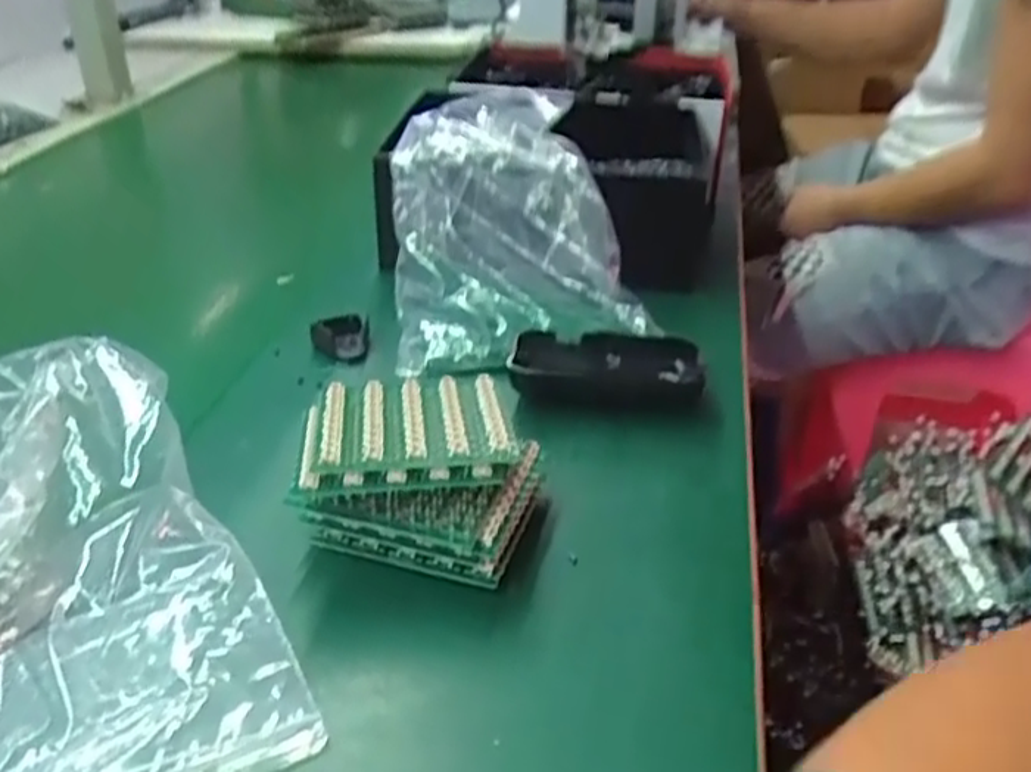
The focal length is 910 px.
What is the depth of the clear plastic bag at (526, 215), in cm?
61.7
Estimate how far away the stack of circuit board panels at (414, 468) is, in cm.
42.7
